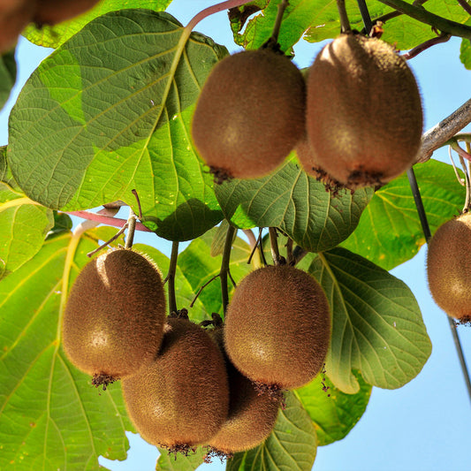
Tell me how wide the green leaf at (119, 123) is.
11.0 centimeters.

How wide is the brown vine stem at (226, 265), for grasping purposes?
0.4 centimeters.

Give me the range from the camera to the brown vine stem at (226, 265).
51.4 centimeters.

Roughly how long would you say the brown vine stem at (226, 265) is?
4.9 centimeters.

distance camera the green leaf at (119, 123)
45.6 centimeters.

